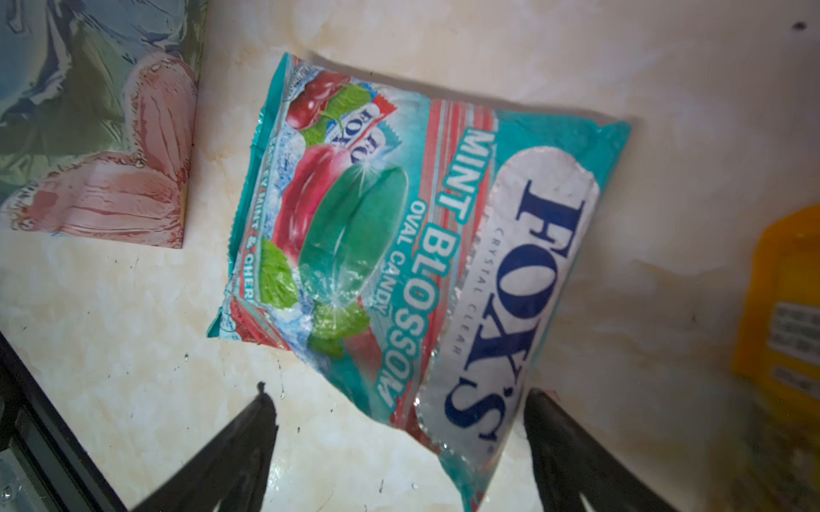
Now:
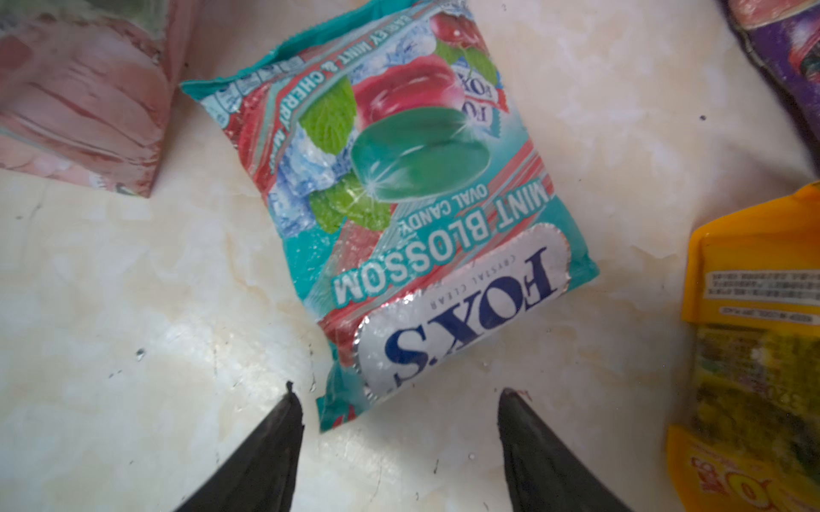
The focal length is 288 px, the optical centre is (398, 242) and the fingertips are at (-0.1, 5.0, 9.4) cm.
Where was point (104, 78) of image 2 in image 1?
[109, 189]
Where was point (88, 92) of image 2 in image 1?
[103, 200]
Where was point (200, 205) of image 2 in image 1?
[206, 251]
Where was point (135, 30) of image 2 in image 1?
[114, 154]
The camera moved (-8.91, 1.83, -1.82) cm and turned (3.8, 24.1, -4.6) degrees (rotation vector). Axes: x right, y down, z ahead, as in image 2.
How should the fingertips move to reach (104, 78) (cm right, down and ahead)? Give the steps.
Same point in image 1: (109, 189)
Lens distortion: small
Corrected for the turn = (109, 189) rotated by (-3.8, -24.1, 4.6) degrees = (-329, 116)
Parallax in x = -329 - 104 = -433 px
Pixels from centre = -329 - 398 = -727 px
Depth = (focal length * move right - pixels from centre * move ahead) / parallax = (288 * (-8.91) - (-727) * (-1.82)) / (-433) = (-2566.08 - 1323.14) / (-433) = -3889.22 / (-433) = 9.0 cm
Right of the camera: about -9.2 cm
Down from the camera: about -4.8 cm
From the fingertips = (right, down, depth) - fingertips = (-9.2, -4.8, 9.0) - (-0.1, 5.0, 9.4) = (-9.1, -9.8, -0.4) cm
Between the fingers? no
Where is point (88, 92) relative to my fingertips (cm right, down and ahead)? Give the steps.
Same point in image 1: (103, 200)
Lens distortion: small
Corrected for the turn = (103, 200) rotated by (-3.8, -24.1, 4.6) degrees = (-358, 134)
Parallax in x = -358 - 88 = -446 px
Pixels from centre = -358 - 398 = -756 px
Depth = (focal length * move right - pixels from centre * move ahead) / parallax = (288 * (-8.91) - (-756) * (-1.82)) / (-446) = (-2566.08 - 1375.92) / (-446) = -3942 / (-446) = 8.8 cm
Right of the camera: about -9.5 cm
Down from the camera: about -4.4 cm
From the fingertips = (right, down, depth) - fingertips = (-9.5, -4.4, 8.8) - (-0.1, 5.0, 9.4) = (-9.4, -9.4, -0.6) cm
Between the fingers? no
